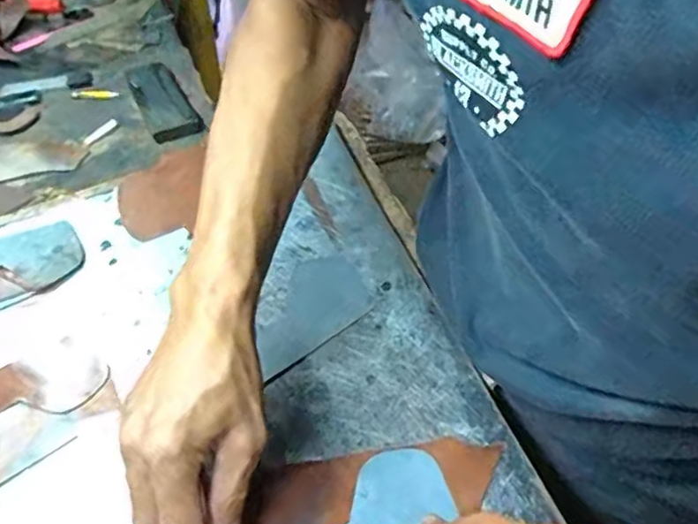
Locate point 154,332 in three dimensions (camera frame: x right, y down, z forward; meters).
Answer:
(-0.149, 0.054, 0.450)

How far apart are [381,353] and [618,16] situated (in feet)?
0.95

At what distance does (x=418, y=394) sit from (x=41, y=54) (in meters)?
0.72

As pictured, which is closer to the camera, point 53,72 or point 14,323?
point 14,323

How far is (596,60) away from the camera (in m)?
0.20

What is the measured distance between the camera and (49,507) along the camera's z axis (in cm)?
36.7

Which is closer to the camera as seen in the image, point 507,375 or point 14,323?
point 507,375

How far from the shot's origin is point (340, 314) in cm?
45.3

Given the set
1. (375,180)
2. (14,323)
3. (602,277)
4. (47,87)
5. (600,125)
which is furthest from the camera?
(47,87)

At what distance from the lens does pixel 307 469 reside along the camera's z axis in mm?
384

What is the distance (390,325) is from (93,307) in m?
0.24

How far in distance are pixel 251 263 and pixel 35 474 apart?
21.2 cm

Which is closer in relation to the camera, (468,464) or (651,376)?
(651,376)

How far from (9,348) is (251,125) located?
262mm

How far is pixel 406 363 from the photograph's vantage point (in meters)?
0.43

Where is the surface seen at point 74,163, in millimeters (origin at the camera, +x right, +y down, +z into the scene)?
(-294, -105, 616)

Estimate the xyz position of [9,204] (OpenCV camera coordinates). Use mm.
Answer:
(-349, -59, 586)

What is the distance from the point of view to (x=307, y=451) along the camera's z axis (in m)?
0.39

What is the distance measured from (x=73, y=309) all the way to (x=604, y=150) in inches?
15.89

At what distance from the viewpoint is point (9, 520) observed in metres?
0.36

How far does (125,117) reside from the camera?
0.66 meters

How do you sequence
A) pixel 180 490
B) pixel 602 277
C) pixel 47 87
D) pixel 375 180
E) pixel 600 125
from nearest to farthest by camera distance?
1. pixel 600 125
2. pixel 602 277
3. pixel 180 490
4. pixel 375 180
5. pixel 47 87

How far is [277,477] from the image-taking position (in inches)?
14.98
